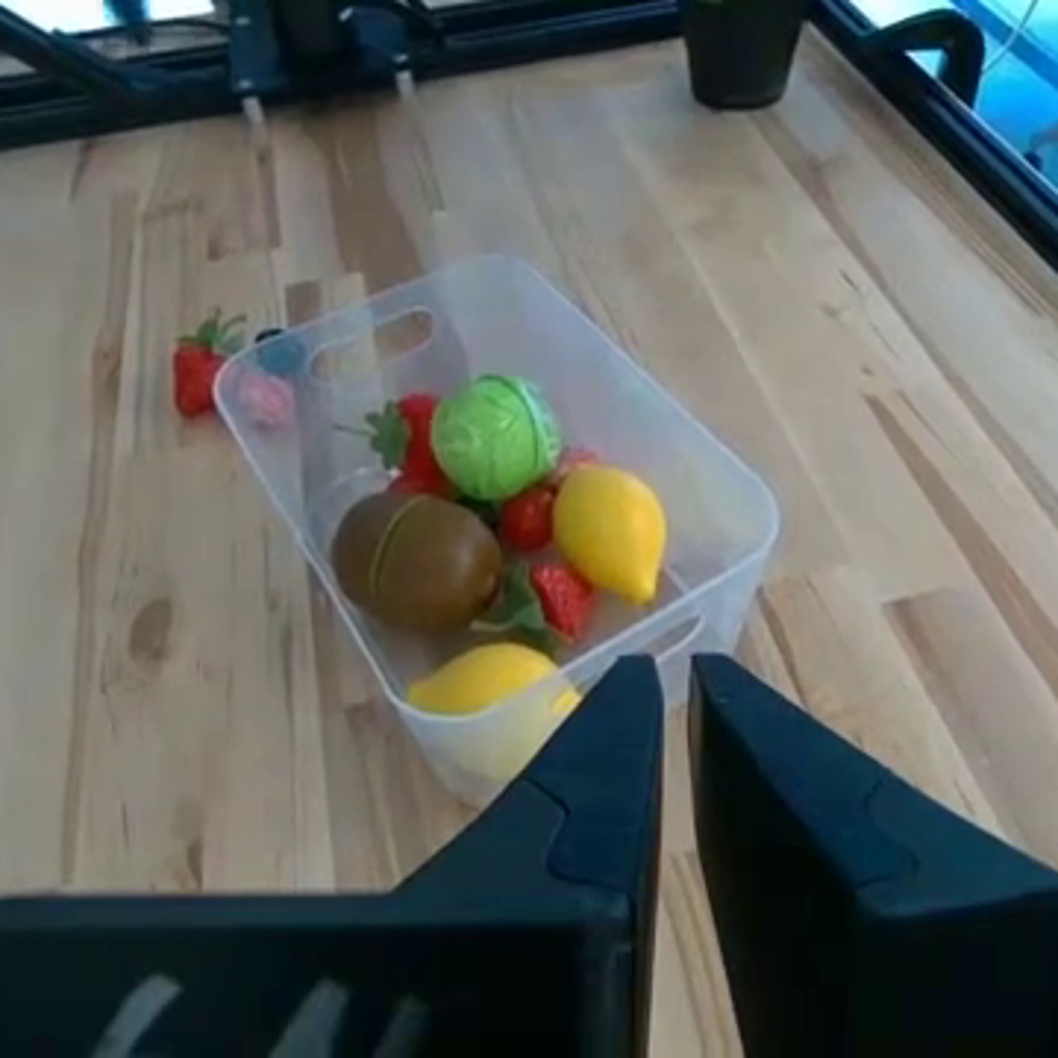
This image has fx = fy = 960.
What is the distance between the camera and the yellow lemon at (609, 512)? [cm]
32.9 cm
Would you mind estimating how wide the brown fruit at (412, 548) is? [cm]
6.6 cm
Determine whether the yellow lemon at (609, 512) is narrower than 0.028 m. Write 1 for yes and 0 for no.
0
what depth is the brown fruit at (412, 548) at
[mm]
353 mm
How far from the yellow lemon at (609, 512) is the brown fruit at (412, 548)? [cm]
7.7 cm
